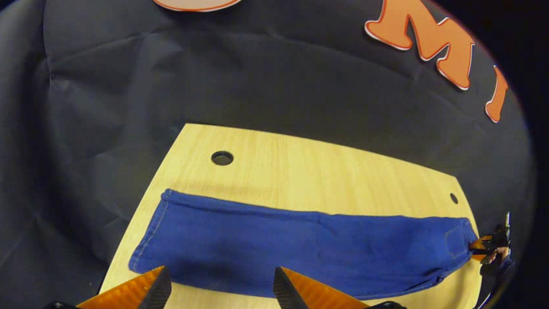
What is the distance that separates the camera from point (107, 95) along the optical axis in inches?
16.43

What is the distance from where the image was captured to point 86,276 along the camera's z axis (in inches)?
18.14

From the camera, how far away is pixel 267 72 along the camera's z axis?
45.4cm

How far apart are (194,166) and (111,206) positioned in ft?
1.605

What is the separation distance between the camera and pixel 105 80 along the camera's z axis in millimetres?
383

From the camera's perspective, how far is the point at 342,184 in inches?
21.14

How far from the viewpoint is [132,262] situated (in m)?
0.234

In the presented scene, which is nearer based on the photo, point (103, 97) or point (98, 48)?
point (98, 48)

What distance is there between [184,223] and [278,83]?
1.332 feet

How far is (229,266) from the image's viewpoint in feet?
0.917

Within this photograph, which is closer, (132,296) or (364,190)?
(132,296)

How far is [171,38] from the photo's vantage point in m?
0.367

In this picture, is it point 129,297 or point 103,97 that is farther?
point 103,97

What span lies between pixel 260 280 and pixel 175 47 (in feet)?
1.843

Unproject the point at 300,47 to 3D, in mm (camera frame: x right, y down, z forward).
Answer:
(72, -263, 398)

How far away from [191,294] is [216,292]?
39 mm

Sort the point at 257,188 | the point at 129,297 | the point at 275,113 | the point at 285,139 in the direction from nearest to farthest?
the point at 129,297 → the point at 257,188 → the point at 275,113 → the point at 285,139

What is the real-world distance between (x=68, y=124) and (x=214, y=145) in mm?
463

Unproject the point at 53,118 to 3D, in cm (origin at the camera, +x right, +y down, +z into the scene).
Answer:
(-59.4, -16.1, 33.2)

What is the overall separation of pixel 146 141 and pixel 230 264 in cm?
50.6

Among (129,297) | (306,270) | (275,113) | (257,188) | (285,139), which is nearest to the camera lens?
(129,297)

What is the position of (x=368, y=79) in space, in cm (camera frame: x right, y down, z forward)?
(23.6, -20.9, 44.5)

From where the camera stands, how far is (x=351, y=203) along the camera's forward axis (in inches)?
19.06
